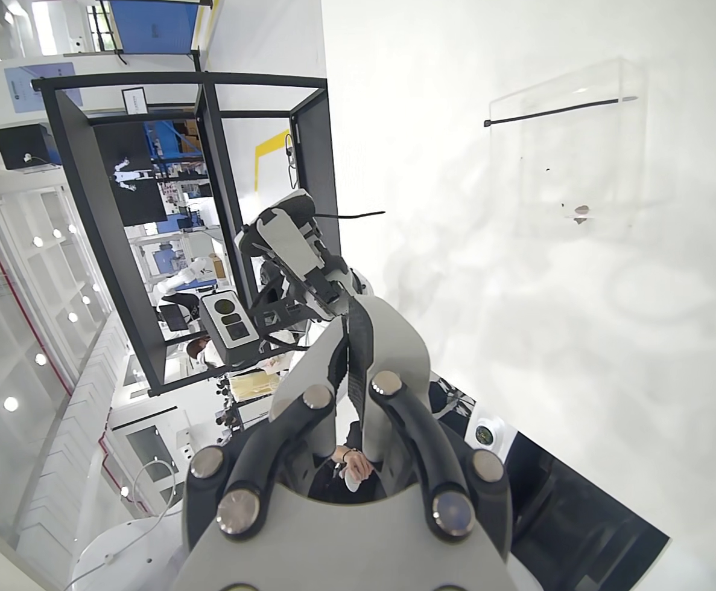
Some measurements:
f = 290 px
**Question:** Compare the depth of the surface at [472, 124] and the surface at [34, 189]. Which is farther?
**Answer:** surface at [34, 189]

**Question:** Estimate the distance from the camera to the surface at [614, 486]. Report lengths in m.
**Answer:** 0.25

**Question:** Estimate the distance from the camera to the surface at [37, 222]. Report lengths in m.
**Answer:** 3.57

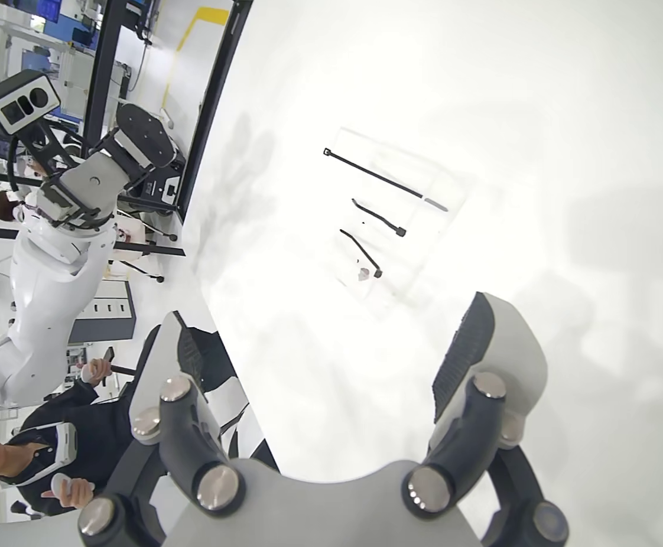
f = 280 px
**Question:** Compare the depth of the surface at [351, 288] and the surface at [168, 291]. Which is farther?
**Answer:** surface at [168, 291]

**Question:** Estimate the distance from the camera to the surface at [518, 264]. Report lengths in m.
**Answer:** 0.16

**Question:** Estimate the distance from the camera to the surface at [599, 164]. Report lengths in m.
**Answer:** 0.13

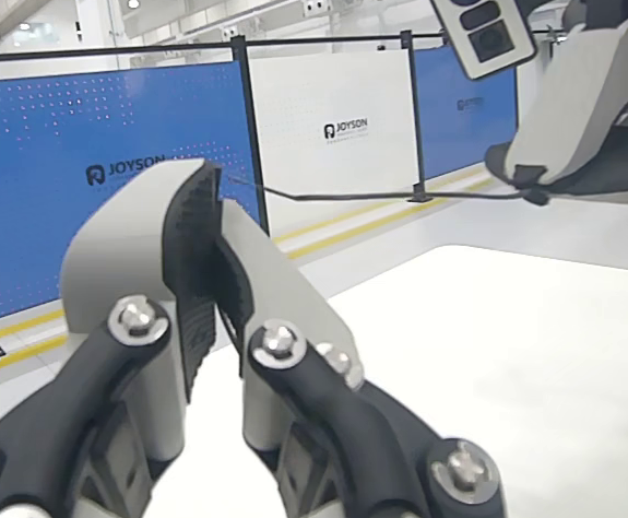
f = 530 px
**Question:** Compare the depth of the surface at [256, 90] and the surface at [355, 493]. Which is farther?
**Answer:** surface at [256, 90]

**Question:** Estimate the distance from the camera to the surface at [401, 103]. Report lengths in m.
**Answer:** 3.33

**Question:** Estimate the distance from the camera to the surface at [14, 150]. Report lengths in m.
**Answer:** 1.81

